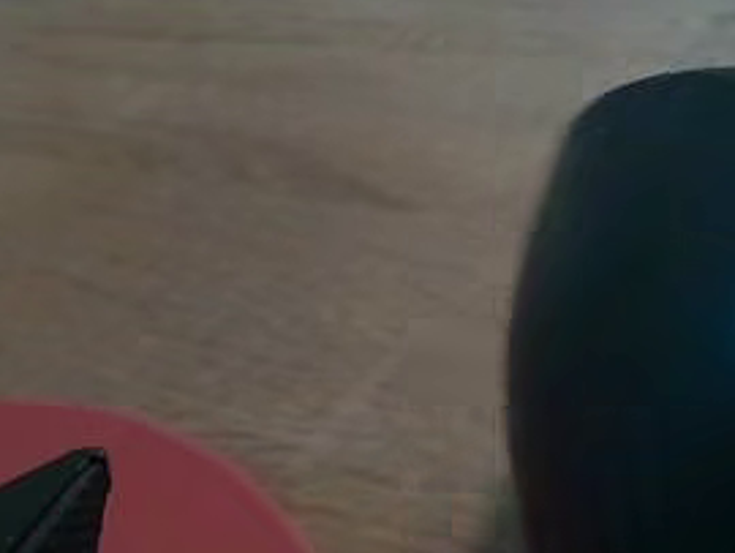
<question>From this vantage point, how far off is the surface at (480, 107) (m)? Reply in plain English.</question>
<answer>It's roughly 0.337 m from the lens.</answer>
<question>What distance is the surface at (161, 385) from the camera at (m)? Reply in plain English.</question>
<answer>Maybe 0.243 m.</answer>
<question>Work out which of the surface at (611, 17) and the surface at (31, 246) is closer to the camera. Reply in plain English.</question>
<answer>The surface at (31, 246), by the look of it.</answer>
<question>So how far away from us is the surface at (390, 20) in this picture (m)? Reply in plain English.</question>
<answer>It's roughly 0.423 m from the lens.</answer>
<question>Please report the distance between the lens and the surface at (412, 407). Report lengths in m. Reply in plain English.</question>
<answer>Close to 0.218 m.</answer>
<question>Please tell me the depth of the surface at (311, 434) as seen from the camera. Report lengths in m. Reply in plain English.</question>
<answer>The depth is 0.216 m.</answer>
